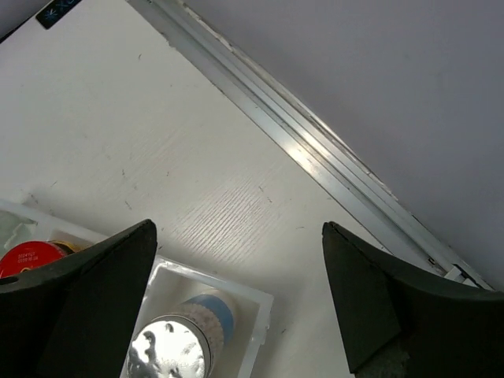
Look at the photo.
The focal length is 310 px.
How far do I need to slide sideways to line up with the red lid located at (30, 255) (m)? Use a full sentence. Seen from the wrist camera, the red lid located at (30, 255) is offset from the fingertips by 0.172 meters to the left.
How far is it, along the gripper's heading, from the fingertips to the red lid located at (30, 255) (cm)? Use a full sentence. The along-axis distance from the fingertips to the red lid located at (30, 255) works out to 3.3 centimeters.
